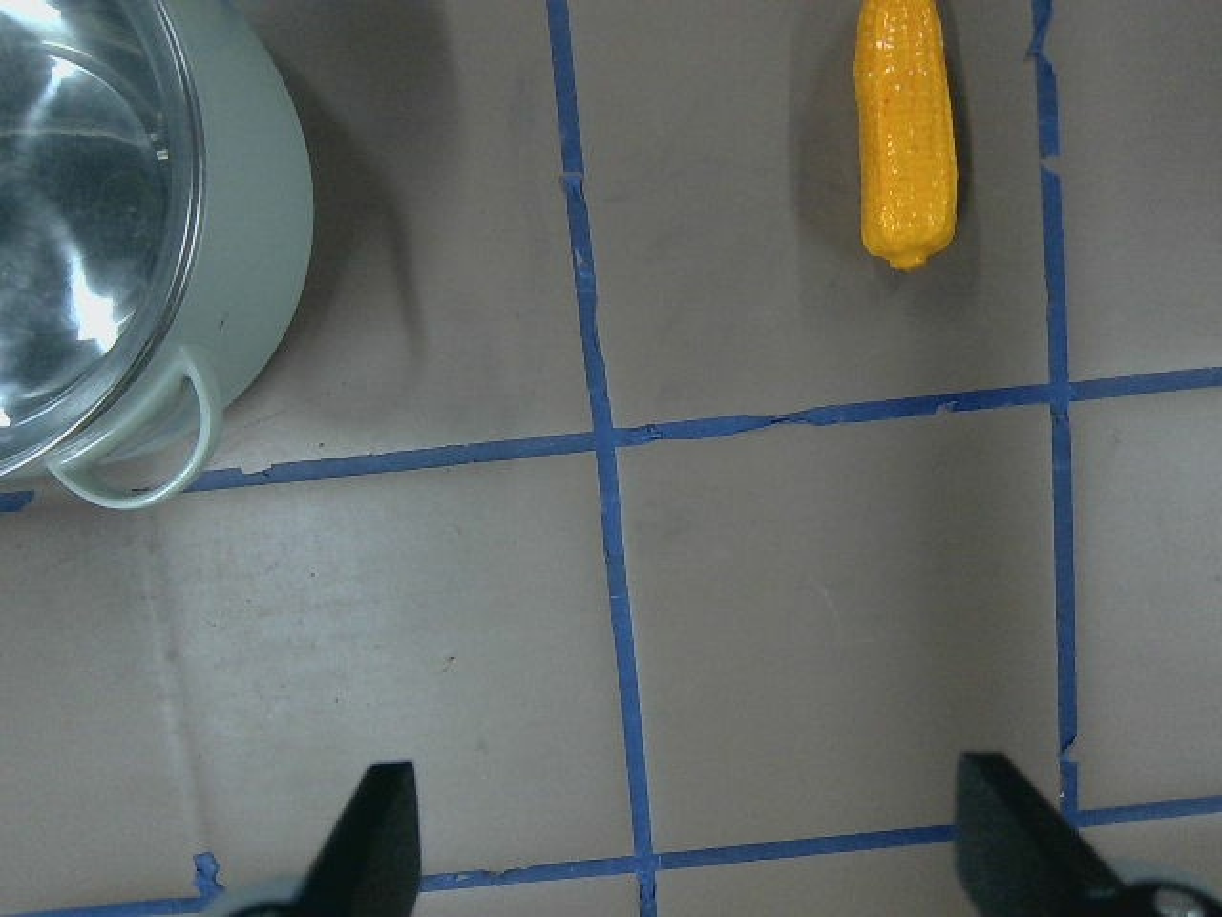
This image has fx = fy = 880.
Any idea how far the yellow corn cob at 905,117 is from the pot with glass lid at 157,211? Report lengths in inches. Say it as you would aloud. Thirteen inches.
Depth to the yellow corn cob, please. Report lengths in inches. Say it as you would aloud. Sixteen inches.
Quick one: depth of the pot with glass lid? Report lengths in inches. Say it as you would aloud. Sixteen inches.
